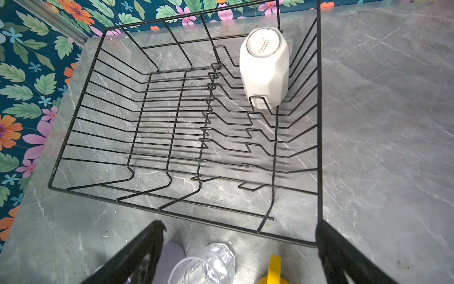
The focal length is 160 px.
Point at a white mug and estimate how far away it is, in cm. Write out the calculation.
Location: (264, 68)
Opposite edges: (239, 65), (289, 70)
Apparent size = √((289 − 239)² + (70 − 65)²) = 50 px
Real size ≈ 7.1 cm
Depth = focal length × real size / apparent size = 160 × 7.1 / 50 = 22.7 cm
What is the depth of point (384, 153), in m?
0.265
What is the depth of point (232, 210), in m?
0.306
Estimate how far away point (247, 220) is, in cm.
29.6
